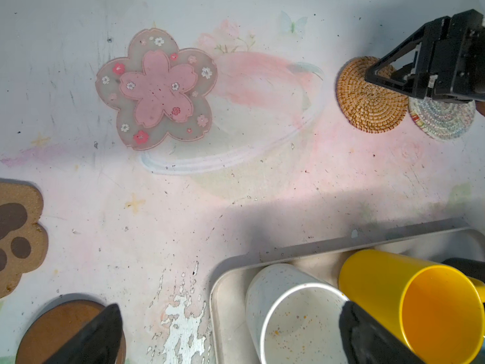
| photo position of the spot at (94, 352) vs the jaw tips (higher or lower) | lower |
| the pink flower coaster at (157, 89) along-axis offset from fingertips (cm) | 25 |
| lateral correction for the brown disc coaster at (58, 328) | left |
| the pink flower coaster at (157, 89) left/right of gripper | left |
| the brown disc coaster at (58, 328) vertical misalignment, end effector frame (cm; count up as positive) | -16 |
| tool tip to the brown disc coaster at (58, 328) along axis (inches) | 3 |
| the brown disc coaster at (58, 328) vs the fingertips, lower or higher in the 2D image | lower |
